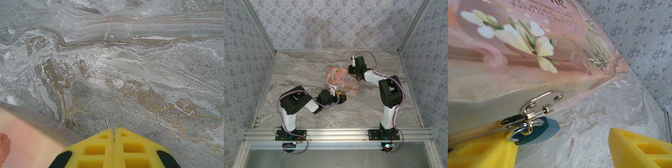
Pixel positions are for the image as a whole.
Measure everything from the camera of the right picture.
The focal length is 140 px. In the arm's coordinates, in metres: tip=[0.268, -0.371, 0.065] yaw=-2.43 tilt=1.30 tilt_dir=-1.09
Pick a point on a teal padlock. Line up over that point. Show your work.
Teal padlock: at (540, 130)
Where the gripper would land: (530, 152)
Offset right in the picture ≈ -0.020 m, ignoring height (the point only appears right of the landing spot because of the viewpoint)
Offset up in the picture ≈ -0.003 m
Picture right, in the arm's axes = (cos(yaw), sin(yaw)) = (cos(-2.43), sin(-2.43)) = (-0.757, -0.653)
Picture up, in the arm's axes = (-sin(yaw), cos(yaw)) = (0.653, -0.757)
Move = offset right × picture right + offset up × picture up = -0.020 × (-0.757, -0.653) + (-0.003) × (0.653, -0.757) = (0.013, 0.015) m
New position = tip + move = (0.268, -0.371) + (0.013, 0.015) = (0.281, -0.356) m
Length of the move = √(0.013² + 0.015²) = 0.01985 m
Already lined up (within 0.02 m)? 0.01985 < 0.02, so yes
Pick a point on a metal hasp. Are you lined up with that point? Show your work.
Metal hasp: at (539, 101)
Where the gripper would land: (530, 152)
Offset right in the picture ≈ -0.035 m, ignoring height (the point only appears right of the landing spot because of the viewpoint)
Offset up in the picture ≈ -0.002 m
Picture right, in the arm's axes = (cos(yaw), sin(yaw)) = (cos(-2.43), sin(-2.43)) = (-0.757, -0.653)
Picture up, in the arm's axes = (-sin(yaw), cos(yaw)) = (0.653, -0.757)
Move = offset right × picture right + offset up × picture up = -0.035 × (-0.757, -0.653) + (-0.002) × (0.653, -0.757) = (0.025, 0.024) m
New position = tip + move = (0.268, -0.371) + (0.025, 0.024) = (0.293, -0.347) m
Length of the move = √(0.025² + 0.024²) = 0.035 m
Lined up (within 0.02 m)? 0.035 ≥ 0.02, so no
